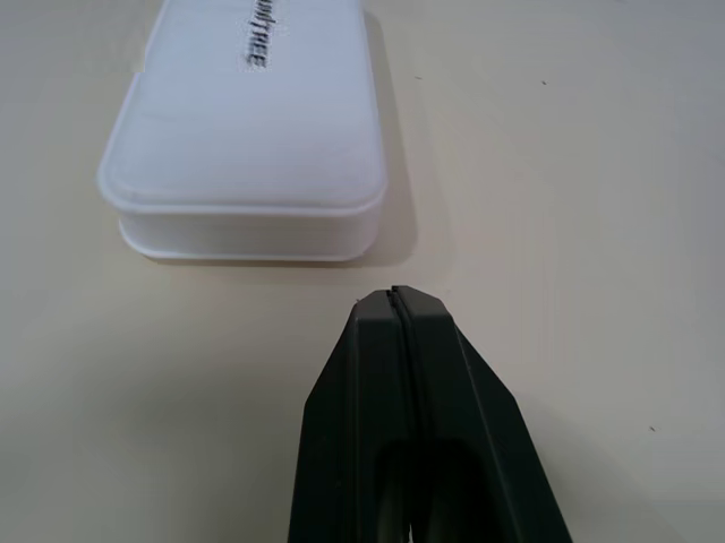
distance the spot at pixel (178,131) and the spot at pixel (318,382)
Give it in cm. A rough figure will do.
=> 8 cm
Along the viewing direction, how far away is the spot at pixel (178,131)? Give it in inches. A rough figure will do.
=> 5 in
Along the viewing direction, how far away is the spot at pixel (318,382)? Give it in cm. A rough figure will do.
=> 7 cm
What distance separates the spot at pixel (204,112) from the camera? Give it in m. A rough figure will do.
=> 0.12 m
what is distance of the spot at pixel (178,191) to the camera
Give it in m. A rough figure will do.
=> 0.11 m
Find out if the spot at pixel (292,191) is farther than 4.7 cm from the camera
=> yes
